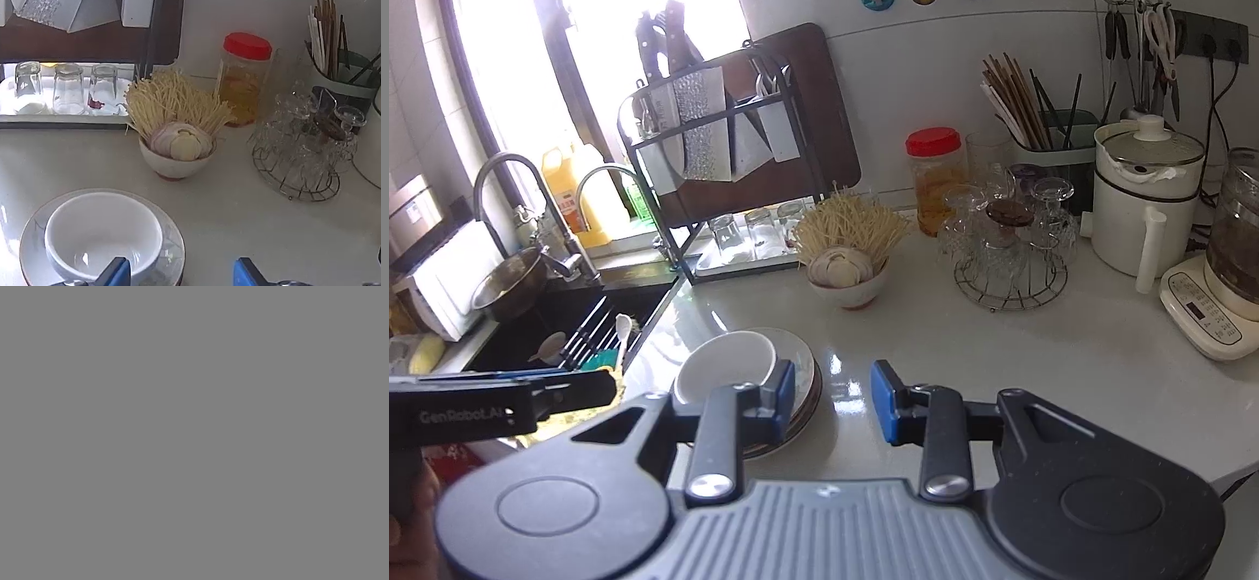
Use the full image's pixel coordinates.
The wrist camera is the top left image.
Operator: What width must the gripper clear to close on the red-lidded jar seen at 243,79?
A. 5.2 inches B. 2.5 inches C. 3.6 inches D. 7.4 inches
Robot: C
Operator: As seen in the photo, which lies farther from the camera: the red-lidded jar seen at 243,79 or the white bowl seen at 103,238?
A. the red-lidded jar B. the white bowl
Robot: A
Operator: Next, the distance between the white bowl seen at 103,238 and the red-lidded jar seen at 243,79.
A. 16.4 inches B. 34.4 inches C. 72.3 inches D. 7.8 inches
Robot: A
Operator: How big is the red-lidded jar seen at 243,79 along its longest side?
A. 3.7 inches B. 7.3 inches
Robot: B
